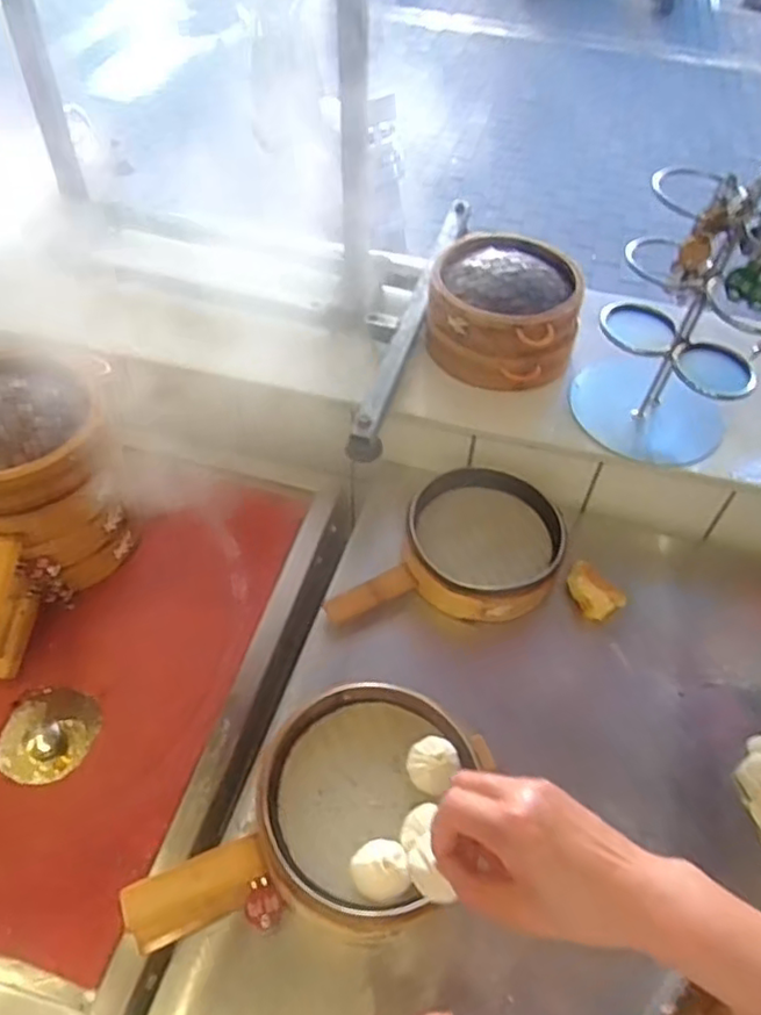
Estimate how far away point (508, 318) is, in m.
0.86
